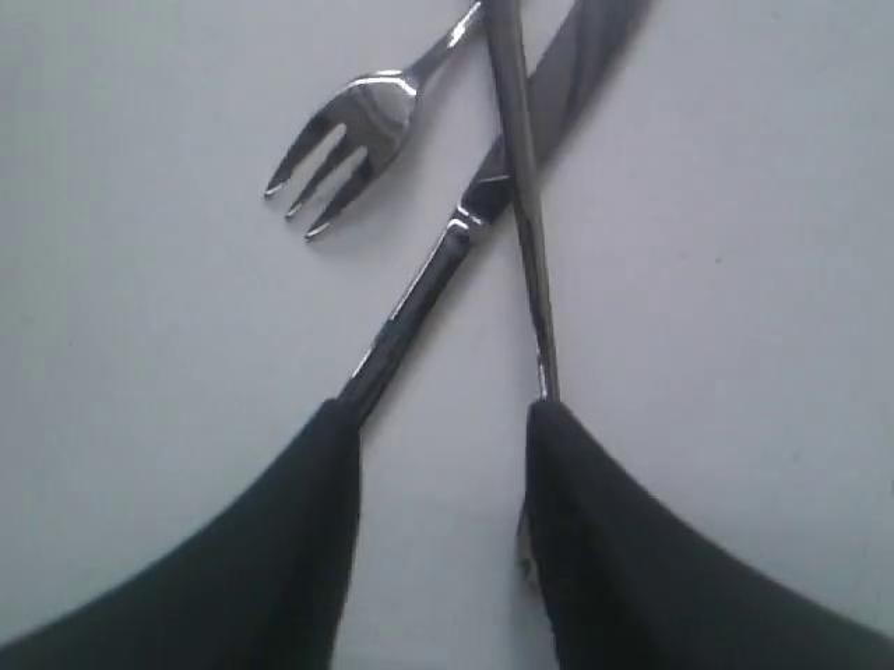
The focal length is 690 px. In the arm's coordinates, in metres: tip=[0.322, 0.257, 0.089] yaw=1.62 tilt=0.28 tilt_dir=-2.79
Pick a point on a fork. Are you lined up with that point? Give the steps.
Fork: pixel (338, 151)
Spot straight below the gripper: (462, 395)
Offset right in the picture ≈ -0.038 m
Offset up in the picture ≈ 0.069 m
Picture right, in the arm's axes = (cos(yaw), sin(yaw)) = (cos(1.62), sin(1.62)) = (-0.049, 0.999)
Picture up, in the arm's axes = (-sin(yaw), cos(yaw)) = (-0.999, -0.049)
Move = offset right * picture right + offset up * picture up = -0.038 * (-0.049, 0.999) + 0.069 * (-0.999, -0.049) = (-0.067, -0.041) m
Goal = tip + move = (0.322, 0.257) + (-0.067, -0.041) = (0.255, 0.216) m
Length of the move = sqrt((-0.067)^2 + (-0.041)^2) = 0.079 m
Lined up (within 0.02 m)? 0.079 >= 0.02, so no
